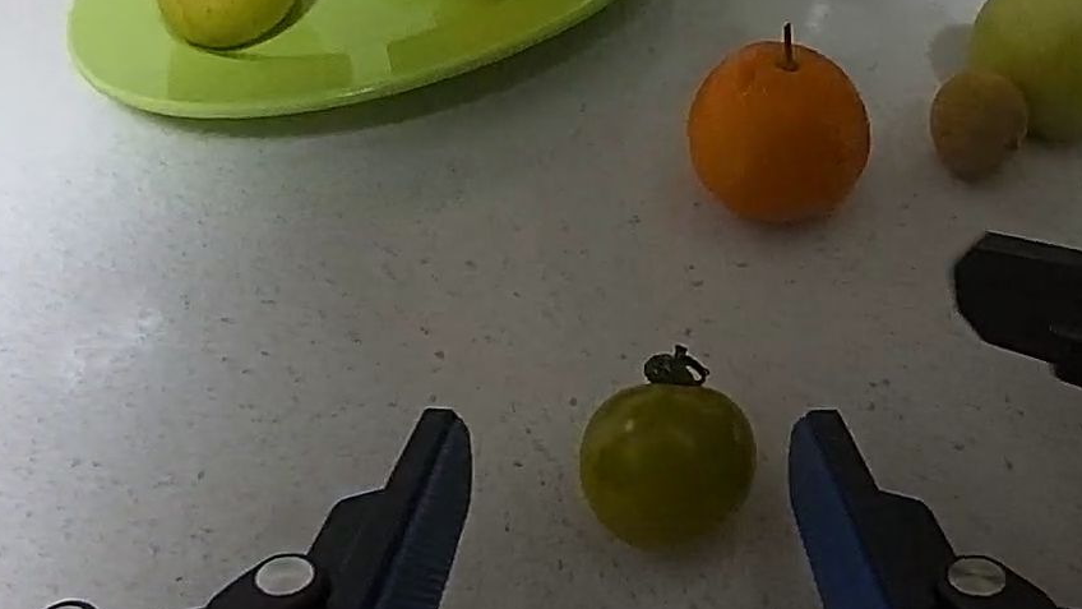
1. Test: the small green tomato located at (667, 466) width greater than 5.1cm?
No.
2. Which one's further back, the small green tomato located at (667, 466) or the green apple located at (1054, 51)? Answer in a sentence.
Given the small green tomato located at (667, 466) and the green apple located at (1054, 51), the farther one from the lens is the green apple.
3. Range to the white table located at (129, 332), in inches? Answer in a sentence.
The z-distance from the camera to the white table located at (129, 332) is 6in.
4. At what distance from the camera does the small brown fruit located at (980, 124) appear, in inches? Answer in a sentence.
Relative to the camera, the small brown fruit located at (980, 124) sits at a depth of 7in.
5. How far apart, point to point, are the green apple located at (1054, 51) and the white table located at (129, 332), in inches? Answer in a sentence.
In the real scene, the green apple located at (1054, 51) and the white table located at (129, 332) are separated by 9in, point to point.
